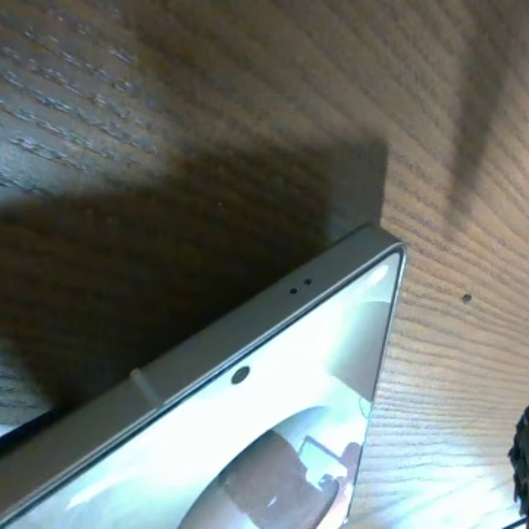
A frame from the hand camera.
Input: gripper to the phone: go left or go right?
Output: left
